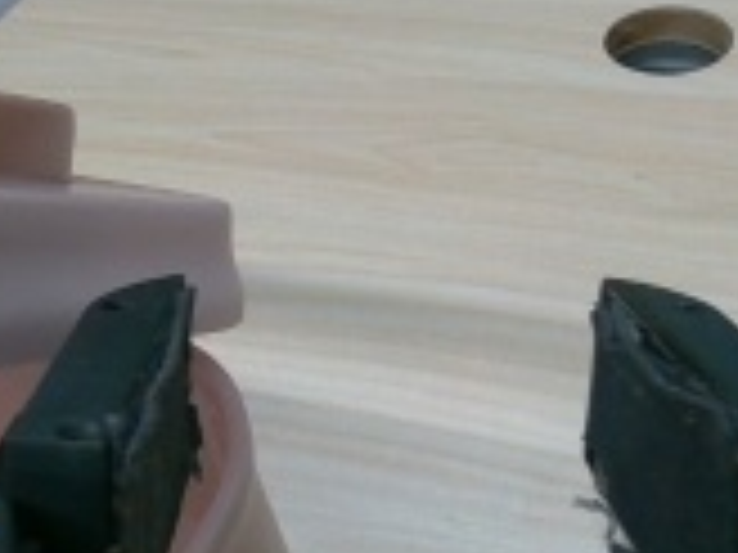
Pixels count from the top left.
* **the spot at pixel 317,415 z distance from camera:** 30cm
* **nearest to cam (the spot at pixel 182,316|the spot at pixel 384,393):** the spot at pixel 182,316
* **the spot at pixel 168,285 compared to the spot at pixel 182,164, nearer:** the spot at pixel 168,285
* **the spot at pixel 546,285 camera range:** 32cm
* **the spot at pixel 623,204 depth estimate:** 34cm
